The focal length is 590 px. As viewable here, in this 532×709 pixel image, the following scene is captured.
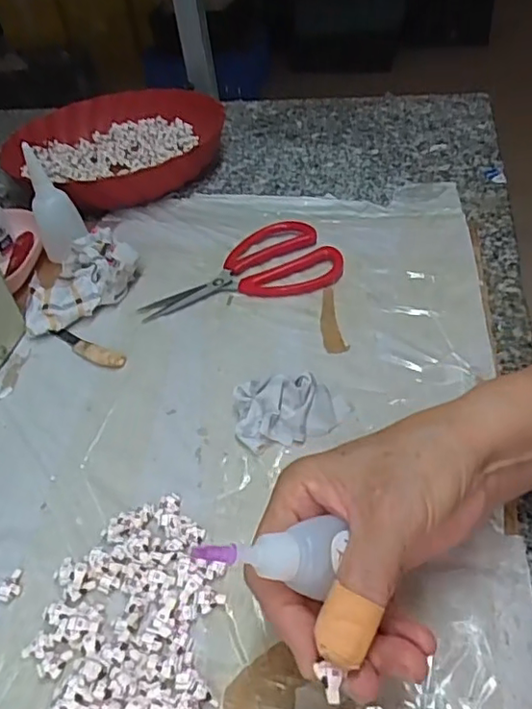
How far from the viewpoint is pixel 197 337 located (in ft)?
1.458

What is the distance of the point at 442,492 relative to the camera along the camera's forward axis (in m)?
0.232

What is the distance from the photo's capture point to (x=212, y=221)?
58.0cm

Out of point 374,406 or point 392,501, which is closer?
point 392,501

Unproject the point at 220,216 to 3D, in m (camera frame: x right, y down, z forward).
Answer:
(-0.045, -0.138, 0.587)

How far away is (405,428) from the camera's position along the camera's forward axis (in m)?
0.253

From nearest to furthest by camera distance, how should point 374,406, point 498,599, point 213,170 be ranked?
point 498,599
point 374,406
point 213,170

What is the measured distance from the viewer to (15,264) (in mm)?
523

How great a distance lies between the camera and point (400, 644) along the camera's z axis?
21.7 cm

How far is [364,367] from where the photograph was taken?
399mm

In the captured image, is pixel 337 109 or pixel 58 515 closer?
pixel 58 515

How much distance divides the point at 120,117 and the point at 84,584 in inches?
25.16

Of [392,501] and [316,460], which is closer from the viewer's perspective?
[392,501]

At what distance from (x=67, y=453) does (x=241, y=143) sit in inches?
18.95

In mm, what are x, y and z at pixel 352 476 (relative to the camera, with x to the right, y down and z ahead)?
(36, 51, 242)

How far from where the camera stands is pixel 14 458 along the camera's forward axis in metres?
0.383

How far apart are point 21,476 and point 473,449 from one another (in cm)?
27.5

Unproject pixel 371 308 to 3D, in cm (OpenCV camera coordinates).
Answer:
(8.0, -3.5, 44.4)

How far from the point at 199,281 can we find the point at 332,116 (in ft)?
1.252

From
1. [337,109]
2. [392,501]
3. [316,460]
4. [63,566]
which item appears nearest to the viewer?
[392,501]

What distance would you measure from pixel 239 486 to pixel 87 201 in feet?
1.265

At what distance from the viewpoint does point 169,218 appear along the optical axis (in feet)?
1.939

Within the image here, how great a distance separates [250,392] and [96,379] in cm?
12.5
